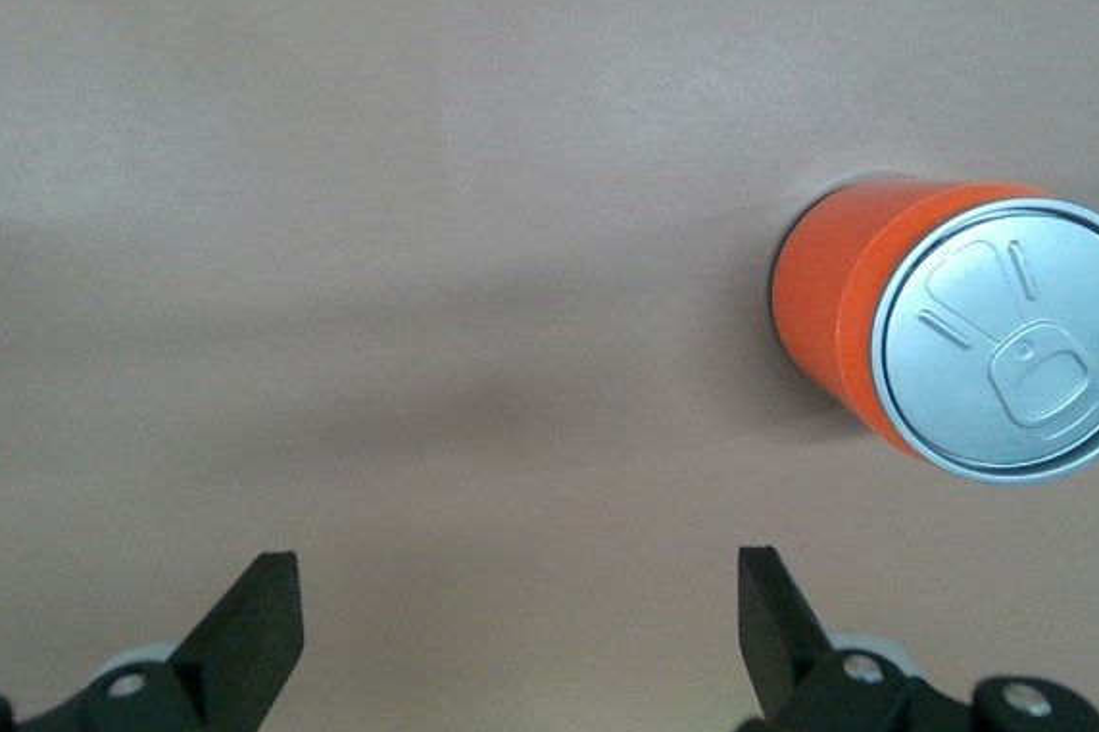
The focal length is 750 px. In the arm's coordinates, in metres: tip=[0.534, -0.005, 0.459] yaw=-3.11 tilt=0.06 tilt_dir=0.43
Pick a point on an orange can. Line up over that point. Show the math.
Orange can: pixel (984, 319)
Spot straight below the gripper: (583, 282)
Error right in the image: about 0.234 m
Error up in the image: about 0.003 m
Image right, in the arm's axes = (cos(yaw), sin(yaw)) = (cos(-3.11), sin(-3.11)) = (-1.000, -0.032)
Image up, in the arm's axes = (-sin(yaw), cos(yaw)) = (0.032, -1.000)
Move = error right * image right + error up * image up = 0.234 * (-1.000, -0.032) + 0.003 * (0.032, -1.000) = (-0.234, -0.010) m
Goal = tip + move = (0.534, -0.005) + (-0.234, -0.010) = (0.300, -0.015) m
Distance to move = sqrt((-0.234)^2 + (-0.010)^2) = 0.234 m
Already lined up (within 0.02 m)? 0.234 >= 0.02, so no
